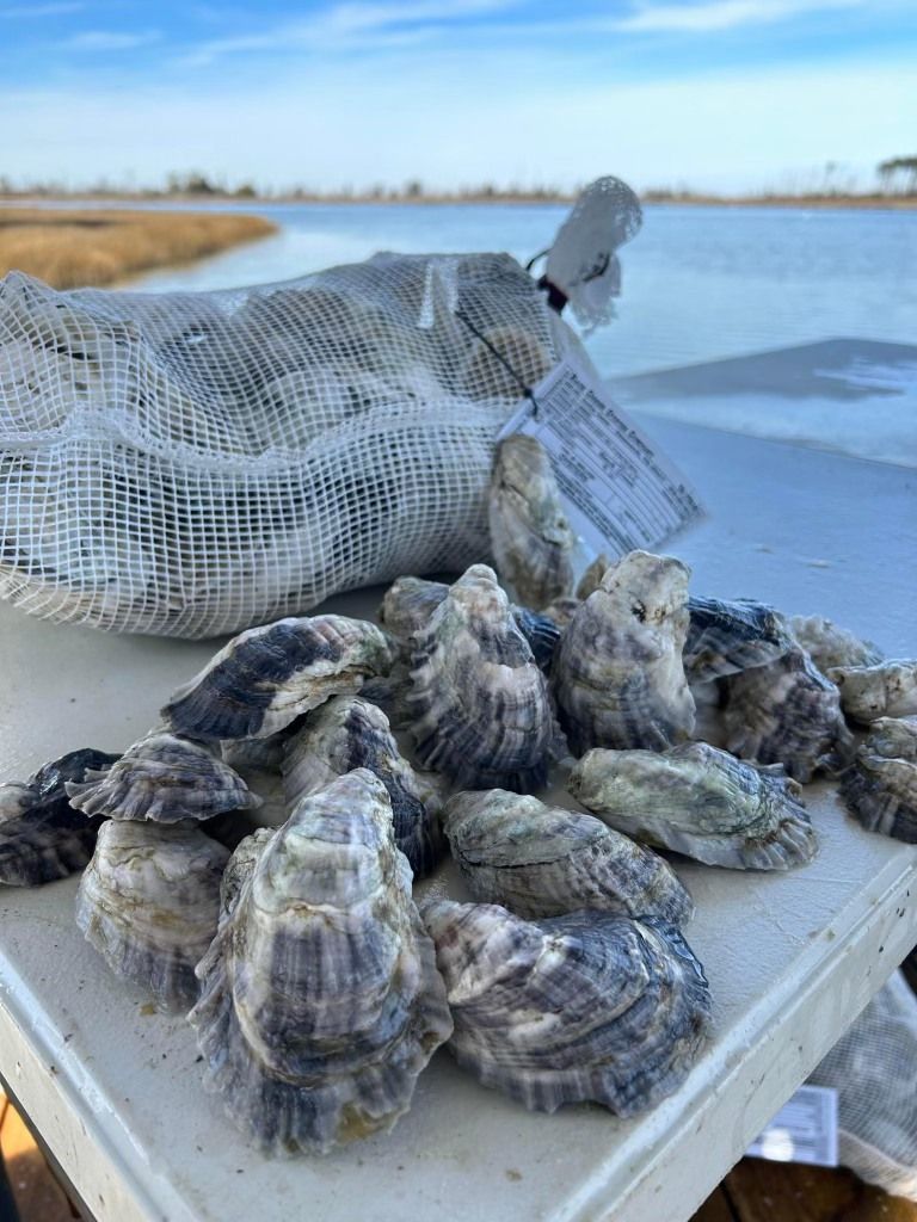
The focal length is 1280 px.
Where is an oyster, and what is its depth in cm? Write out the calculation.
Pixel: (320, 977)
Edges: (302, 1147), (343, 776)
Size in pixels = √((343 − 302)² + (1147 − 776)²) = 373 px
Physical size ≈ 8.0 cm
Distance = focal length × physical size ÷ size in pixels = 1280 × 8.0 ÷ 373 = 27.5 cm
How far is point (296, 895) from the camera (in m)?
0.270
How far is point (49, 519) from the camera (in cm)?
42.0
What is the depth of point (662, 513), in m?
0.515
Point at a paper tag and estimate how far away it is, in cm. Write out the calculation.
Pixel: (605, 466)
Edges: (540, 383), (664, 539)
Size in pixels = √((664 − 540)² + (539 − 383)²) = 199 px
Physical size ≈ 8.0 cm
Distance = focal length × physical size ÷ size in pixels = 1280 × 8.0 ÷ 199 = 51.5 cm
